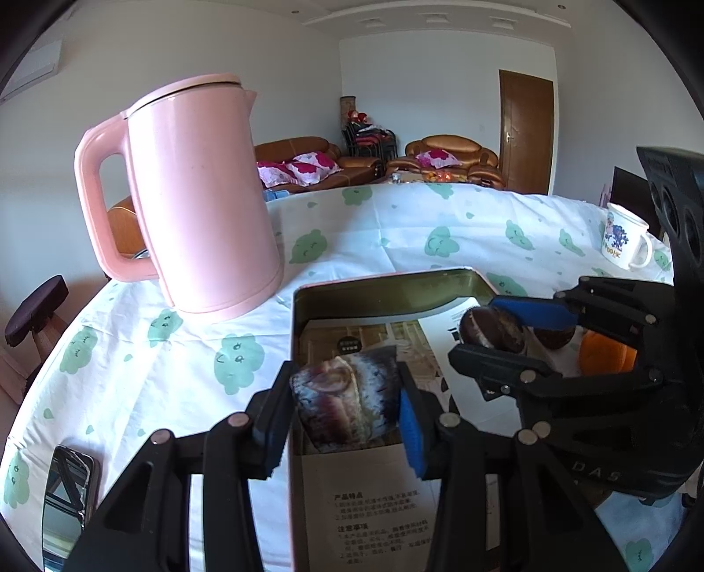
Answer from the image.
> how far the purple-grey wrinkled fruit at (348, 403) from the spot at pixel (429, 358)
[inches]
4.6 inches
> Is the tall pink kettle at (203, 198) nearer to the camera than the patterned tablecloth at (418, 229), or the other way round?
the tall pink kettle
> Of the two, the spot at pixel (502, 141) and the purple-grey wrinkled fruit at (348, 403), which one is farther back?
the spot at pixel (502, 141)
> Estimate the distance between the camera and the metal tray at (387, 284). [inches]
8.2 inches
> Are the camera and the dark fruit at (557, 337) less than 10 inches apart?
yep
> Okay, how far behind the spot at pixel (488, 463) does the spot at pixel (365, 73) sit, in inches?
125.4 inches
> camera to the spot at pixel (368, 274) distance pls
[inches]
11.3 inches
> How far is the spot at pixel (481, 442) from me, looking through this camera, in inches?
2.5 inches
